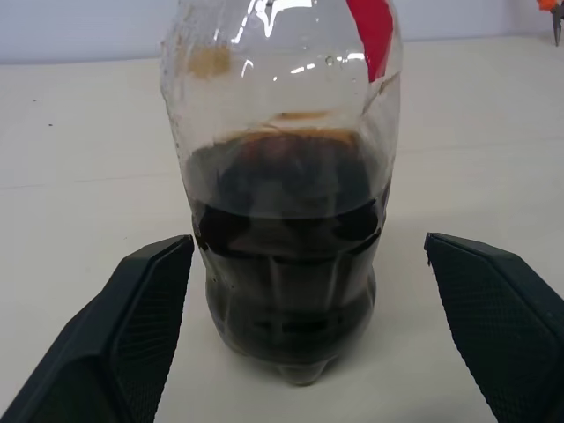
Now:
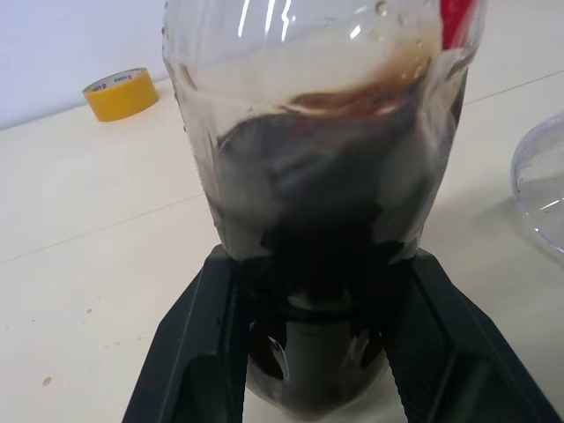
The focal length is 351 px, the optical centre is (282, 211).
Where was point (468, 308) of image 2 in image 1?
on the gripper
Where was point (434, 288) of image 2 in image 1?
on the gripper
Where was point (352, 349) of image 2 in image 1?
on the gripper
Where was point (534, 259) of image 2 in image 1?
out of view
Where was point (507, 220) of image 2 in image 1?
out of view
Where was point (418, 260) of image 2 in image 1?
on the gripper
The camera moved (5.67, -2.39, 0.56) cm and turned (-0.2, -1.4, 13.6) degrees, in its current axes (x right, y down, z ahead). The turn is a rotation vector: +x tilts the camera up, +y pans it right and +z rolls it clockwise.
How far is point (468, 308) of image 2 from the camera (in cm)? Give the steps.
Same point in image 1: it moves with the camera, so can't triangulate
Estimated depth: about 6.6 cm
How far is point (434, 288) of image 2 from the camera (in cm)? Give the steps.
Same point in image 1: it moves with the camera, so can't triangulate
Estimated depth: about 6.9 cm
